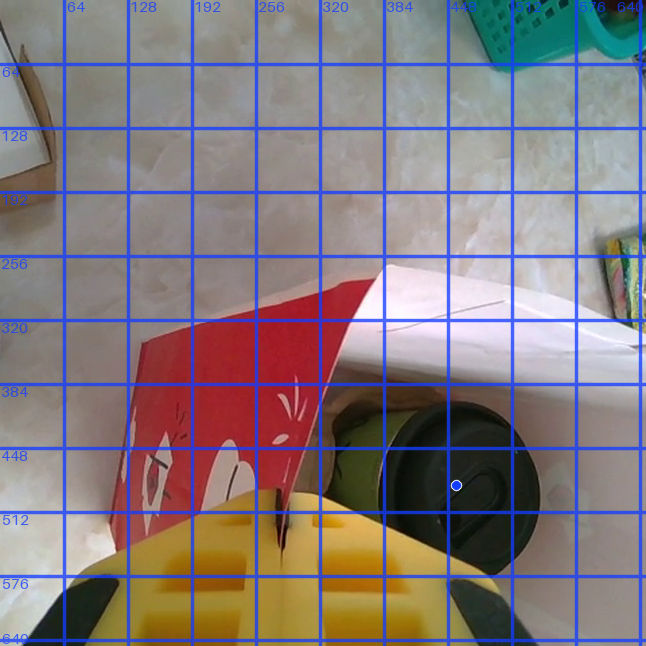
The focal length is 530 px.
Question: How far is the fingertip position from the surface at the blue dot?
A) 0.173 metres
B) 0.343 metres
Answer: A

